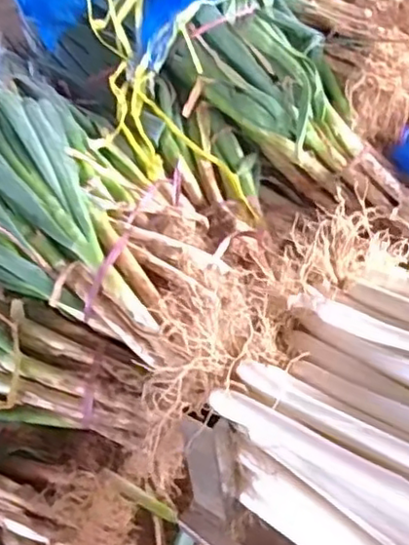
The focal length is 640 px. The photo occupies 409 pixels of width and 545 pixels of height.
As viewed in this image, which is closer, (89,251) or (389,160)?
(89,251)

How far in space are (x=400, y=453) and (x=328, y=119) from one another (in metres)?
0.918

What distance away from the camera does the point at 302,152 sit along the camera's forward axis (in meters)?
1.234

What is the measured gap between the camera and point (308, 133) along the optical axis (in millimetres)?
1226

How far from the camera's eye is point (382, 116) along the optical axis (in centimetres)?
128.6

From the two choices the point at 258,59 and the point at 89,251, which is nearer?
the point at 89,251

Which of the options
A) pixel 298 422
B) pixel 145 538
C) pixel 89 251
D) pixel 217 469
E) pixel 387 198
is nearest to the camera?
pixel 298 422

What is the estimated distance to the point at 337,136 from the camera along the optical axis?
1.259 meters

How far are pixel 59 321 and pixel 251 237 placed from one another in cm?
35.7

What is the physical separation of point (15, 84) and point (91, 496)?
0.851 metres

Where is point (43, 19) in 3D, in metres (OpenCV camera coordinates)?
(-0.377, -0.592, 1.506)

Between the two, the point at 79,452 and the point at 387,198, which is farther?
the point at 387,198

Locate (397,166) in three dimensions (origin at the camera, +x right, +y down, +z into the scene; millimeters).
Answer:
(394, -216, 1272)

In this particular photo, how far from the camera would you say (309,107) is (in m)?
1.242

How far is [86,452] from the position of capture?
97.3cm

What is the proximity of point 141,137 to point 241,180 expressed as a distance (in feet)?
0.747

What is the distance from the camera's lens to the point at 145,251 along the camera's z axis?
1.015 metres

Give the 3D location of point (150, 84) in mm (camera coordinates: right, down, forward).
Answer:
(-113, -395, 1338)

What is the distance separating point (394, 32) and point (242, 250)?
61.1cm

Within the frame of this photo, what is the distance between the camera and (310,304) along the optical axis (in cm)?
59.3

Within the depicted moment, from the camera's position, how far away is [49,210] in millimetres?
1020

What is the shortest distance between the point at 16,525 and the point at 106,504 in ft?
0.390

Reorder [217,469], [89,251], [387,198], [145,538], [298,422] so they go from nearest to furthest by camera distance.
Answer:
1. [298,422]
2. [217,469]
3. [145,538]
4. [89,251]
5. [387,198]
